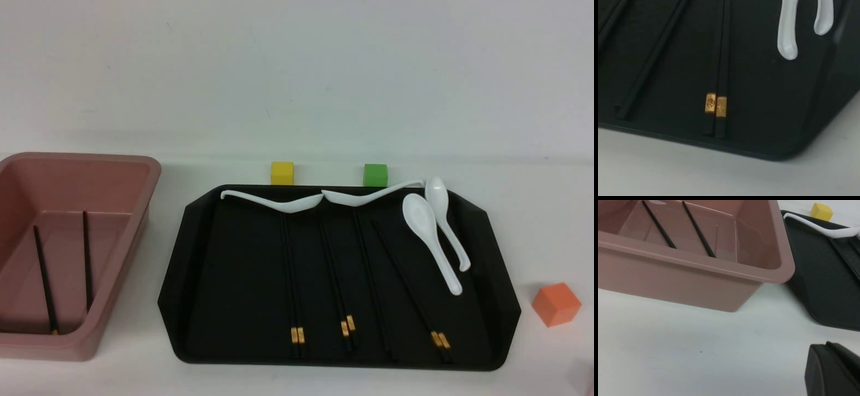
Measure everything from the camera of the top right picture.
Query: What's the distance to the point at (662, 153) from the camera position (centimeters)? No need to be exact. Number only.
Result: 33
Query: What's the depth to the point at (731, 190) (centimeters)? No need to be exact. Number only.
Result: 29
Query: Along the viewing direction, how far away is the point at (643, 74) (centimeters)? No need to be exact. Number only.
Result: 37
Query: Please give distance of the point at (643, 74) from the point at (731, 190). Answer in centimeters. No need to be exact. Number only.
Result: 12
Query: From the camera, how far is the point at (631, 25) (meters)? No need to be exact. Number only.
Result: 0.43
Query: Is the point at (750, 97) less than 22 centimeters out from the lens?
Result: nope
